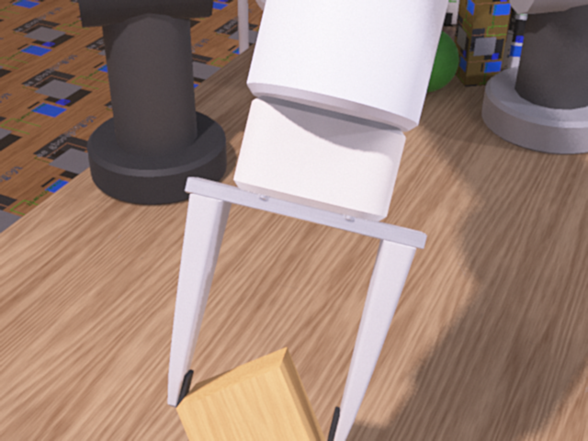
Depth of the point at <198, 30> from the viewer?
3.006 m.

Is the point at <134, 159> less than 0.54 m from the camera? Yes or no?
No.

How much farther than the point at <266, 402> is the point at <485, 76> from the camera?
0.592 m.

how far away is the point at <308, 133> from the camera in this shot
0.323 m.

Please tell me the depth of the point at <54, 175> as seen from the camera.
2.214 m.

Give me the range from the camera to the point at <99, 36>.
2.958 m.

